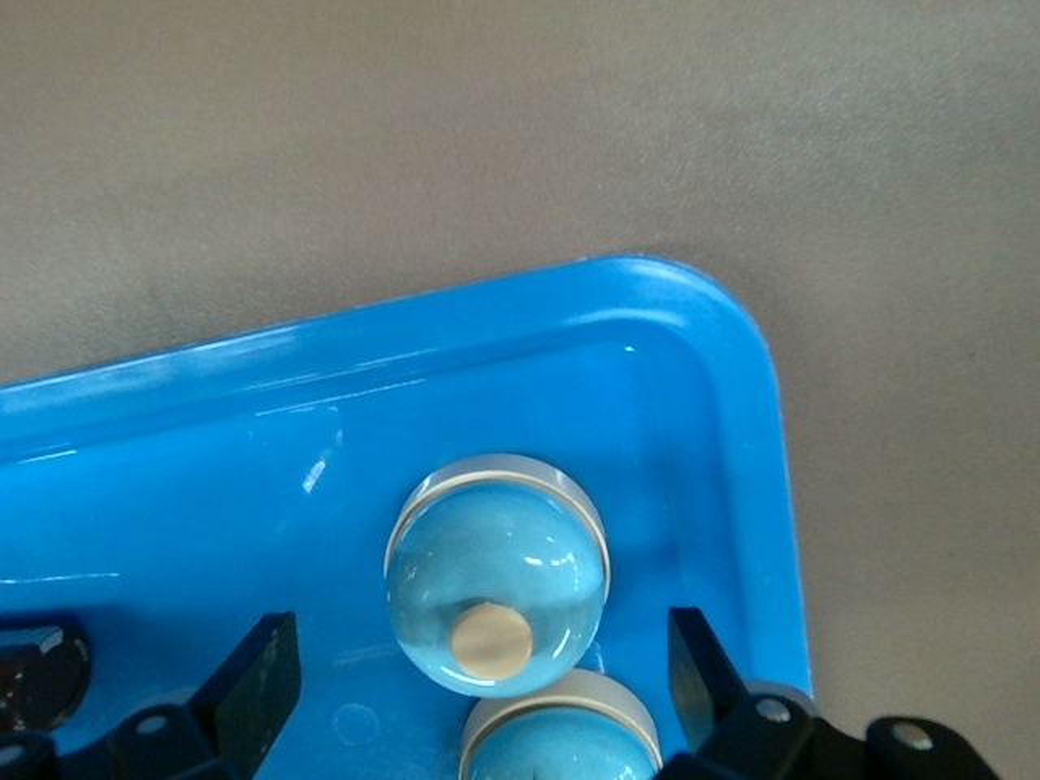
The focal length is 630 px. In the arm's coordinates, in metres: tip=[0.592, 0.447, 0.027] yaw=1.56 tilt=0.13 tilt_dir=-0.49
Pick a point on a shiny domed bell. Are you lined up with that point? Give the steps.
Shiny domed bell: pixel (498, 571)
Spot straight below the gripper: (482, 621)
Offset right in the image ~ 0.006 m
Offset up in the image ~ 0.019 m
Image right, in the arm's axes = (cos(yaw), sin(yaw)) = (cos(1.56), sin(1.56)) = (0.011, 1.000)
Image up, in the arm's axes = (-sin(yaw), cos(yaw)) = (-1.000, 0.011)
Move = offset right * image right + offset up * image up = 0.006 * (0.011, 1.000) + 0.019 * (-1.000, 0.011) = (-0.019, 0.006) m
Goal = tip + move = (0.592, 0.447) + (-0.019, 0.006) = (0.573, 0.453) m
Distance to move = sqrt((-0.019)**2 + 0.006**2) = 0.01992 m
Lined up (within 0.02 m)? 0.01992 < 0.02, so yes
